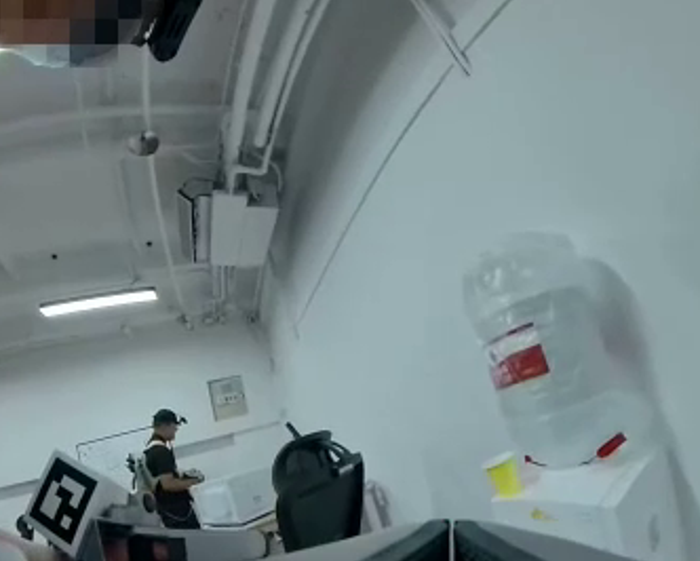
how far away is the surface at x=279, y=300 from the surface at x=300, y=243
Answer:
~3.3 ft.
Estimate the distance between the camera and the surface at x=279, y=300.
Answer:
~11.5 ft.
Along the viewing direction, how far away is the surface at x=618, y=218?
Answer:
~1.7 ft.
